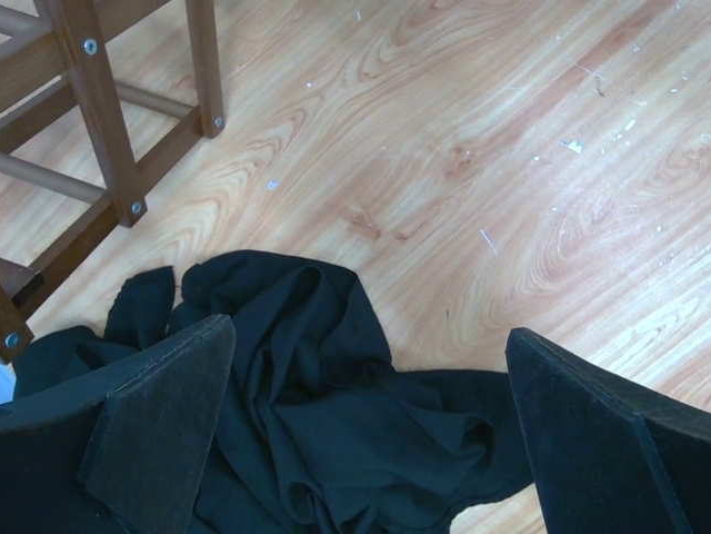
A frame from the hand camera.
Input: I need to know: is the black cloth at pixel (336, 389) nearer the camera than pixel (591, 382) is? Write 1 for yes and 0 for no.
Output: 0
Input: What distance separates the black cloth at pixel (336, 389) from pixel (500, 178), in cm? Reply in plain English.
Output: A string stretched from the black cloth at pixel (336, 389) to pixel (500, 178) would measure 19.7 centimeters.
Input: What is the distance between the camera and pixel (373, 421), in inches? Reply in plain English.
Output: Pixel (373, 421) is at a depth of 12.2 inches.
